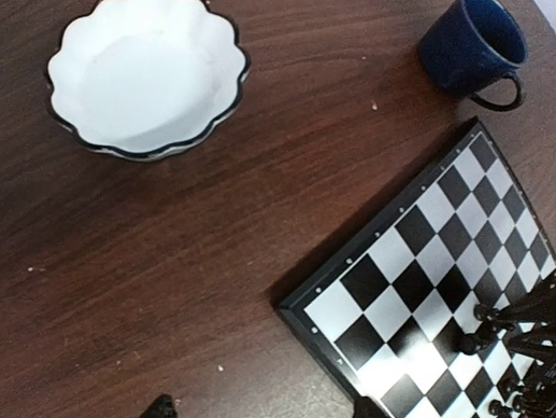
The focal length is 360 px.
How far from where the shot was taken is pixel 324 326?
243mm

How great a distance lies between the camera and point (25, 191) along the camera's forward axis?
0.724 feet

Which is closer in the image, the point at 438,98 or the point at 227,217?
the point at 227,217

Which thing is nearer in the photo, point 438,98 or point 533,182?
point 438,98

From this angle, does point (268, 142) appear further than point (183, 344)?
Yes

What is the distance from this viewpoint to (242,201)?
26.3cm

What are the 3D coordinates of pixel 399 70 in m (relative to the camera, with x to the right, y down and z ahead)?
(0.122, -0.138, 0.332)

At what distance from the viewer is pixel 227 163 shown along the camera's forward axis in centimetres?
26.5

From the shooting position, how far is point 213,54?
0.259m

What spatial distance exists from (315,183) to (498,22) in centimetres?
27.0

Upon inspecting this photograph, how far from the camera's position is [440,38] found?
0.305 meters

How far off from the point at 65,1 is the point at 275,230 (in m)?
0.283

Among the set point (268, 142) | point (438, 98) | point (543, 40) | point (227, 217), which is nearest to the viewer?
point (227, 217)

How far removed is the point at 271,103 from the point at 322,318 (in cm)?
17.0

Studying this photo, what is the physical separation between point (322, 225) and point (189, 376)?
147 mm

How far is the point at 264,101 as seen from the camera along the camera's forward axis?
0.284 meters

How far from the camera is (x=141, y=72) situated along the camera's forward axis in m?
0.254

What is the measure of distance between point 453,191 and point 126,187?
0.884 feet

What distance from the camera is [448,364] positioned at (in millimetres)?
265

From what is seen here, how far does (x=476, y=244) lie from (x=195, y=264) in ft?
0.800

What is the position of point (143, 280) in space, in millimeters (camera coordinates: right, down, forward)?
(-92, 48, 233)

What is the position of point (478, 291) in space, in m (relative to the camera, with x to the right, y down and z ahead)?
(0.180, 0.071, 0.286)

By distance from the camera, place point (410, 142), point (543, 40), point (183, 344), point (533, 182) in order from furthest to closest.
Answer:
point (543, 40), point (533, 182), point (410, 142), point (183, 344)
